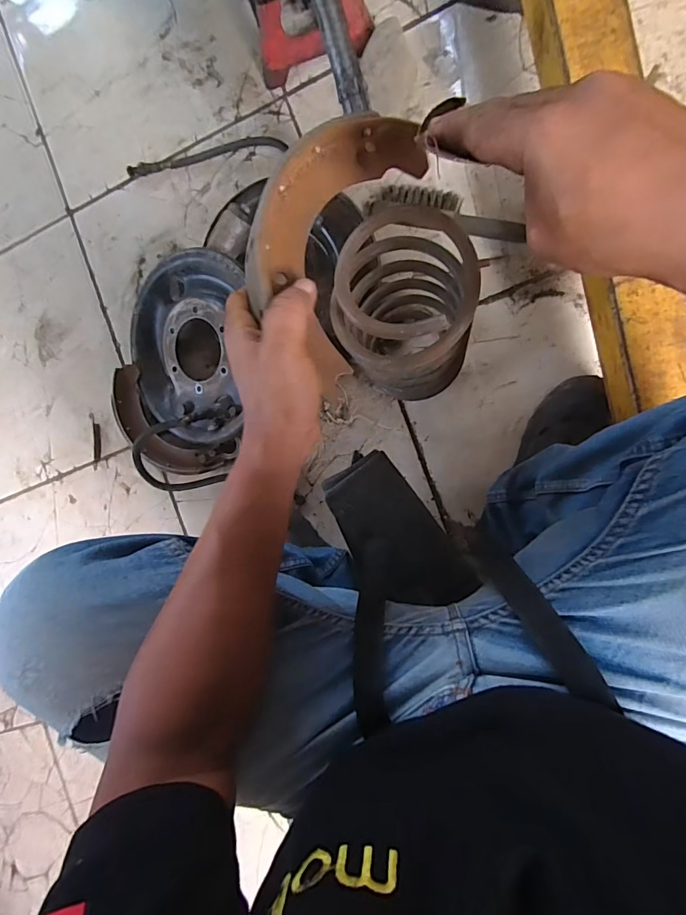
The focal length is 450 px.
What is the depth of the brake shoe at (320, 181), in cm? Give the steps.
Opposite edges: (245, 273), (417, 125)
Real size across the line of sight: about 16.3 cm
Size in pixels = sqrt((417 - 245)^2 + (273 - 125)^2) = 227 px
Distance = focal length * real size / size in pixels = 450 * 16.3 / 227 = 32.3 cm
